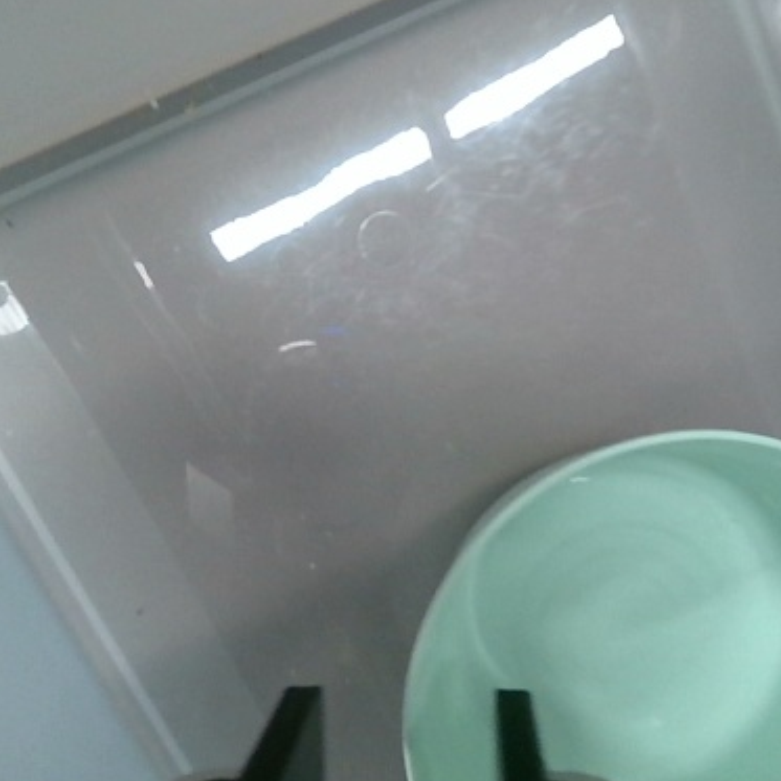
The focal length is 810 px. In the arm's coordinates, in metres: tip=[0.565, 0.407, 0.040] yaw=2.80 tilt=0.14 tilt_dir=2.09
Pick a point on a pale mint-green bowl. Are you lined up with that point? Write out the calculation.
Pale mint-green bowl: pixel (715, 612)
Where the gripper would land: (405, 709)
Offset right in the image ~ 0.086 m
Offset up in the image ~ 0.000 m
Image right, in the arm's axes = (cos(yaw), sin(yaw)) = (cos(2.80), sin(2.80)) = (-0.942, 0.335)
Image up, in the arm's axes = (-sin(yaw), cos(yaw)) = (-0.335, -0.942)
Move = offset right * image right + offset up * image up = 0.086 * (-0.942, 0.335) + 0.000 * (-0.335, -0.942) = (-0.081, 0.029) m
Goal = tip + move = (0.565, 0.407) + (-0.081, 0.029) = (0.484, 0.436) m
Length of the move = sqrt((-0.081)**2 + 0.029**2) = 0.086 m
Lined up (within 0.02 m)? 0.086 >= 0.02, so no
